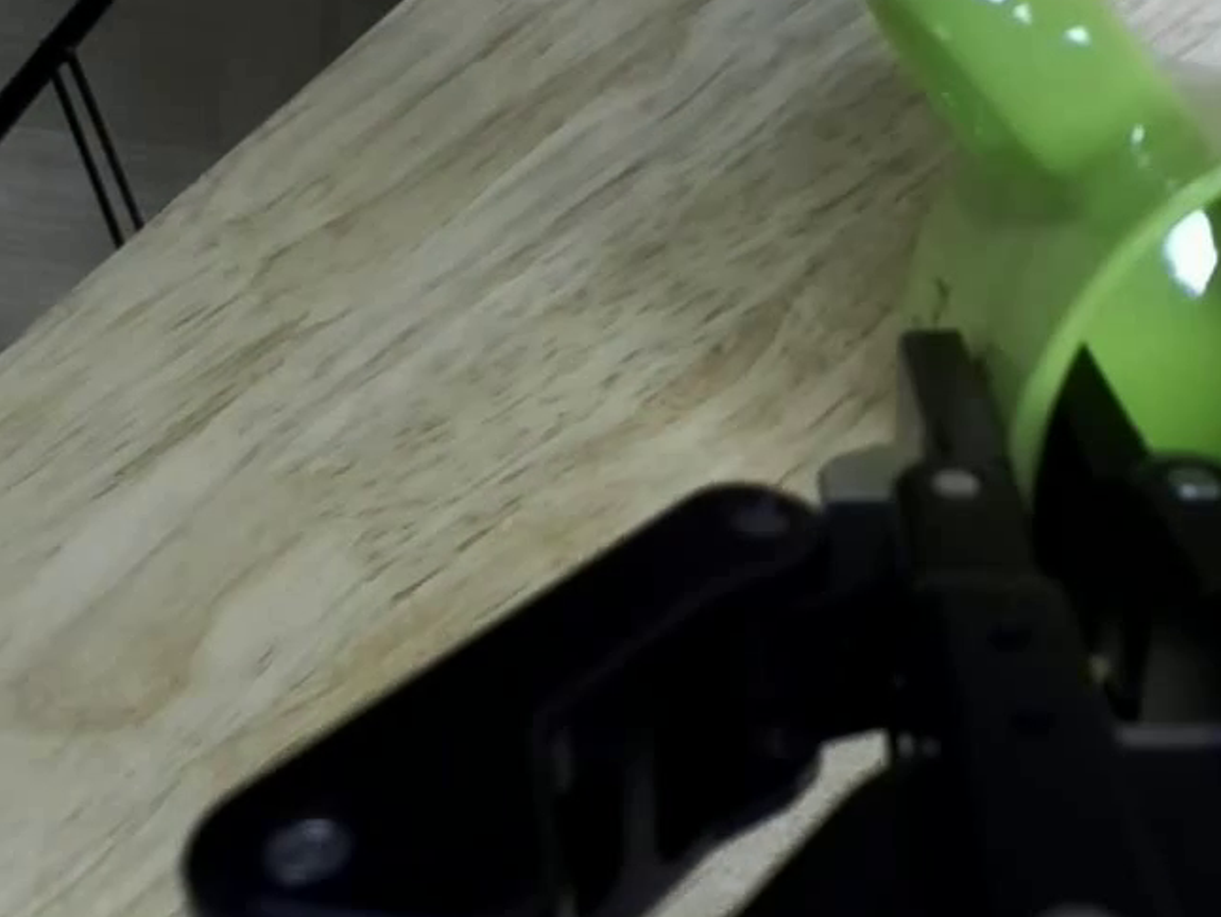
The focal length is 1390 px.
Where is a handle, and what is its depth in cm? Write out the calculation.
Pixel: (1025, 63)
Opposite edges: (948, 126), (1106, 6)
Span in the image = √((1106 − 948)² + (126 − 6)²) = 198 px
True span ≈ 2.5 cm
Distance from the camera = focal length × true span ÷ span in the image = 1390 × 2.5 ÷ 198 = 17.6 cm
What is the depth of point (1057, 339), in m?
0.149
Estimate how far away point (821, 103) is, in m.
0.259
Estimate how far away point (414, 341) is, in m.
0.269
